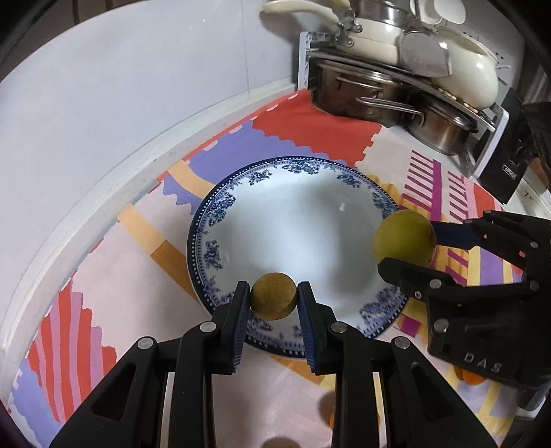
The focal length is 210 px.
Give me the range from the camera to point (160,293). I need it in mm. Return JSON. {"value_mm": 170}
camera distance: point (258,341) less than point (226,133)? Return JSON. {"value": true}
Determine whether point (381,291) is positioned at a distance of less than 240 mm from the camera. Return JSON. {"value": true}
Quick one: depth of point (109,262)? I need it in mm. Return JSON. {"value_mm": 181}
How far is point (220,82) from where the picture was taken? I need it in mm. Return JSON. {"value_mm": 245}
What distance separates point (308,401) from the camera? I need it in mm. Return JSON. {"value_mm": 119}
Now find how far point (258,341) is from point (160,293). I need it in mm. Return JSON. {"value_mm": 101}
